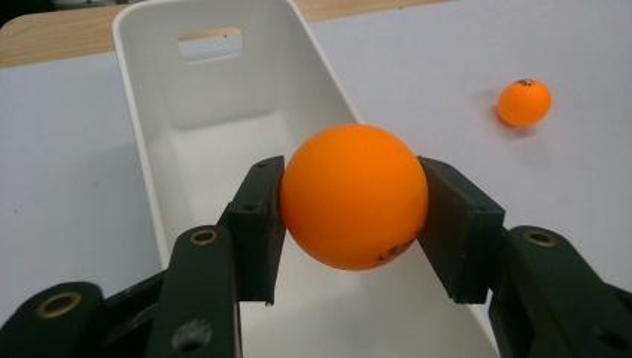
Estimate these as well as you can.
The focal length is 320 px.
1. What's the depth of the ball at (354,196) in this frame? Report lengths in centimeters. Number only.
8.1
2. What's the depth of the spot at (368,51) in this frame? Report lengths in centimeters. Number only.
32.6
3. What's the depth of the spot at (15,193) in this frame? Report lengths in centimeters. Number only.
21.3
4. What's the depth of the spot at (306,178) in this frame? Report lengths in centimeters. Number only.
8.6
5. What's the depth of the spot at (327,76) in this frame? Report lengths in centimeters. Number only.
16.9
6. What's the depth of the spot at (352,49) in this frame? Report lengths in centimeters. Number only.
32.5
